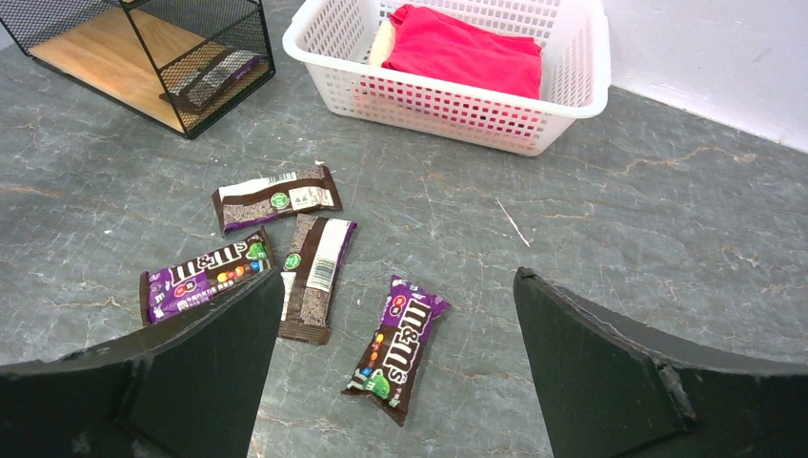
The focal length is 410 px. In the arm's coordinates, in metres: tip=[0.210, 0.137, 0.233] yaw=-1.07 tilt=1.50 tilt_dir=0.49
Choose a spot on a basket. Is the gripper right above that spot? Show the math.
Basket: at (489, 118)
Where the gripper would land: (387, 402)
Gap right in the picture ≈ 0.104 m
Gap up in the picture ≈ 0.282 m
Picture right, in the arm's axes = (cos(yaw), sin(yaw)) = (cos(-1.07), sin(-1.07)) = (0.480, -0.877)
Picture up, in the arm's axes = (-sin(yaw), cos(yaw)) = (0.877, 0.480)
Move = gap right × picture right + gap up × picture up = 0.104 × (0.480, -0.877) + 0.282 × (0.877, 0.480) = (0.297, 0.044) m
Target = tip + move = (0.210, 0.137) + (0.297, 0.044) = (0.507, 0.181) m
Length of the move = √(0.297² + 0.044²) = 0.300 m
Lined up (within 0.02 m)? 0.300 ≥ 0.02, so no
